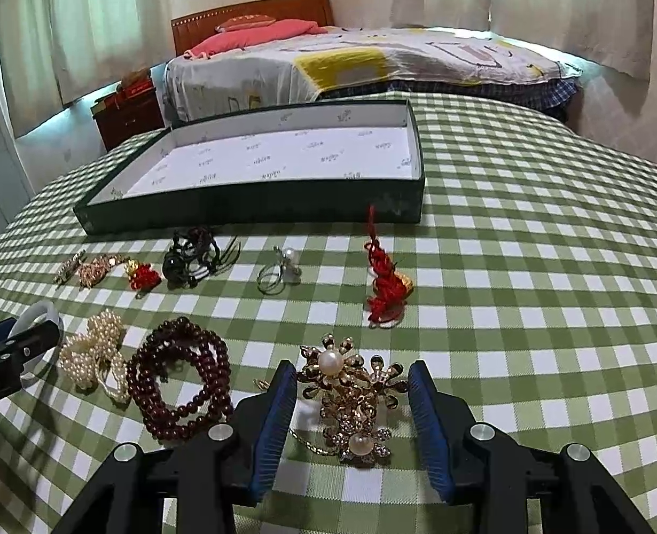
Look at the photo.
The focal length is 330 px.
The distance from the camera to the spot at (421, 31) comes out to 1.483 meters.
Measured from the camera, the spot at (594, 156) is 0.317 meters away.
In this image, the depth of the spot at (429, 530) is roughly 0.088 meters.
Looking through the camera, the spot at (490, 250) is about 0.197 meters away.
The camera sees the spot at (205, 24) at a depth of 1.879 meters.
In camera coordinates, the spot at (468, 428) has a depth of 0.070 meters.
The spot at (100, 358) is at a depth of 0.156 meters.
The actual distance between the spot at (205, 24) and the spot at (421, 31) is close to 1.597 meters.
